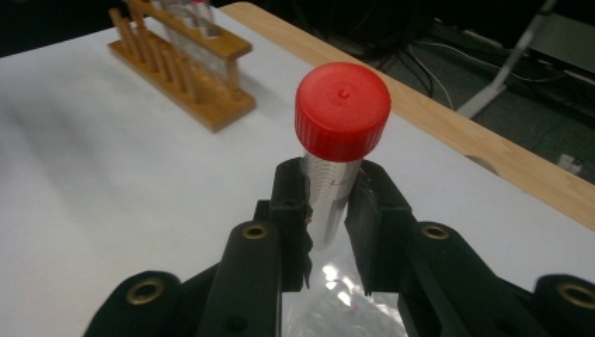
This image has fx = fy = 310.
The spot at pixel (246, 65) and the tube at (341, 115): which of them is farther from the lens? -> spot at pixel (246, 65)
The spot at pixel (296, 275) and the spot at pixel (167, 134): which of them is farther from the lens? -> spot at pixel (167, 134)
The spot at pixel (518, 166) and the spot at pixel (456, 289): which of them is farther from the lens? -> spot at pixel (518, 166)
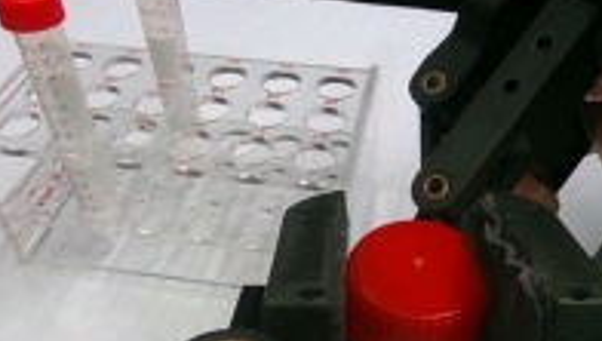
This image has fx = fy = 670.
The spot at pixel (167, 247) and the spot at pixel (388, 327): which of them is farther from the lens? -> spot at pixel (167, 247)
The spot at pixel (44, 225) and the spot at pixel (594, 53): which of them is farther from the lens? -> spot at pixel (44, 225)
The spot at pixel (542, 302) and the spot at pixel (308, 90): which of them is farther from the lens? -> spot at pixel (308, 90)
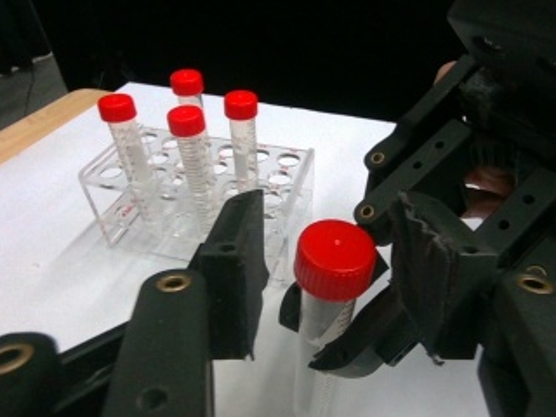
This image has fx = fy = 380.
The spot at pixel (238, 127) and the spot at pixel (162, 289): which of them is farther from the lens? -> spot at pixel (238, 127)
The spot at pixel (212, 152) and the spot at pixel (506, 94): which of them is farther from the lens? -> spot at pixel (212, 152)
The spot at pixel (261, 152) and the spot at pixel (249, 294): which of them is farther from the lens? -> spot at pixel (261, 152)
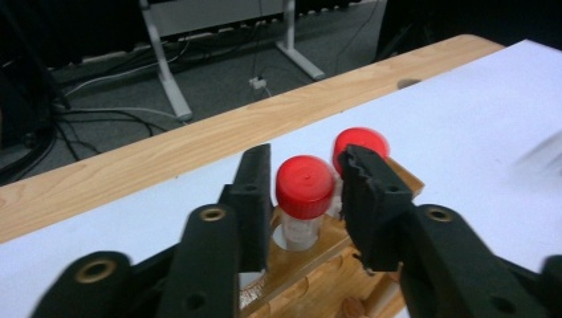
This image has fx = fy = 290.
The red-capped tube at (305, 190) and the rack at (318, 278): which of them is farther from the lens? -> rack
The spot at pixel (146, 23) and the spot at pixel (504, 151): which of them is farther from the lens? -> spot at pixel (146, 23)
